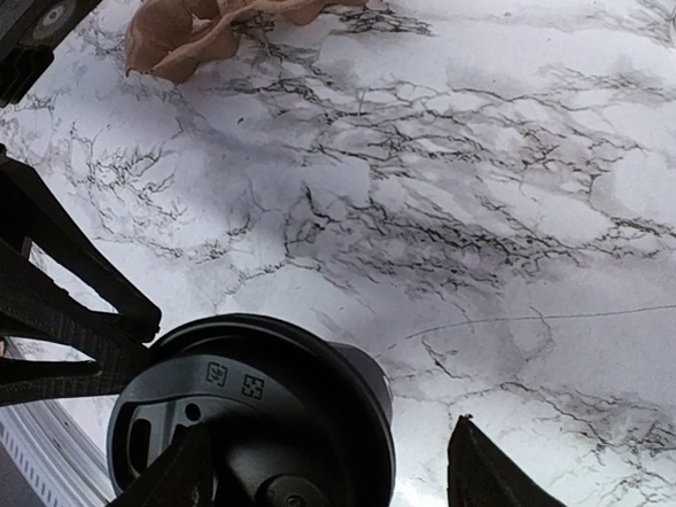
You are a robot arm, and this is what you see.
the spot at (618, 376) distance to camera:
170 millimetres.
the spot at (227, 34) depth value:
245 millimetres.
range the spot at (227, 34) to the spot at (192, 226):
139 millimetres.
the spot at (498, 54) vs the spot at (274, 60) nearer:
The spot at (498, 54).
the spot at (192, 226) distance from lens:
254 millimetres.
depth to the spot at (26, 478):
273 millimetres.
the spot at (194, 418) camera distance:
96 millimetres.
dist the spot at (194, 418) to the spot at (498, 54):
253 millimetres.
